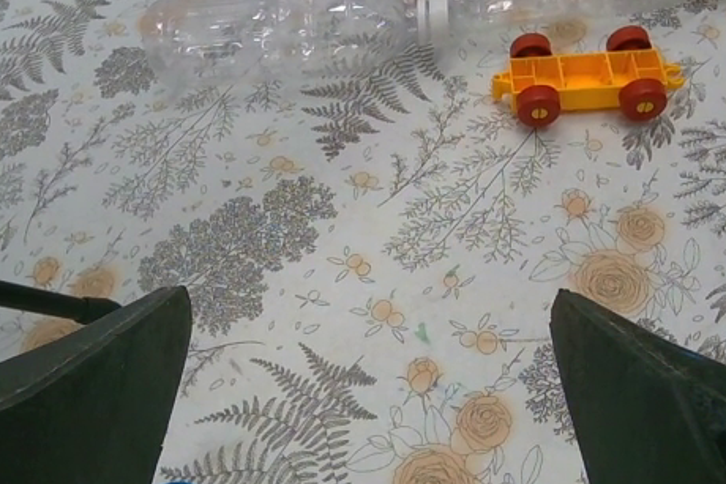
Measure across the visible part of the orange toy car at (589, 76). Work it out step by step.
Actual span ≈ 12.1 cm
Edges: (493, 82), (681, 71)
Span in the image = √((681 − 493)² + (82 − 71)²) = 188 px
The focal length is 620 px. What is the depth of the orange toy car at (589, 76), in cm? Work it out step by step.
Distance from the camera = focal length × actual span ÷ span in the image = 620 × 12.1 ÷ 188 = 39.9 cm
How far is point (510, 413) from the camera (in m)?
0.312
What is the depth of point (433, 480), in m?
0.300
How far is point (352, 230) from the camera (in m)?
0.382
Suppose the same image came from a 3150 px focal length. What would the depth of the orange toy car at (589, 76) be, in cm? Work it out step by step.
Distance from the camera = focal length × actual span ÷ span in the image = 3150 × 12.1 ÷ 188 = 202.7 cm
